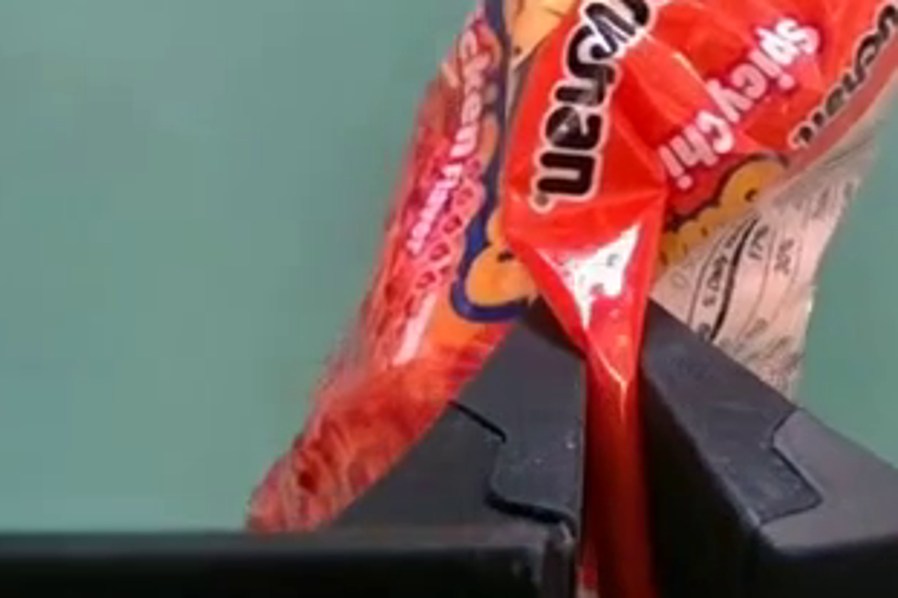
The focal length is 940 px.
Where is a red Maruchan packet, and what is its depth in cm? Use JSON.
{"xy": [674, 70], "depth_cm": 10.2}
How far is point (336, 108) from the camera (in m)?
0.22
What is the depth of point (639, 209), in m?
0.10
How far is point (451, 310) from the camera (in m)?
0.10
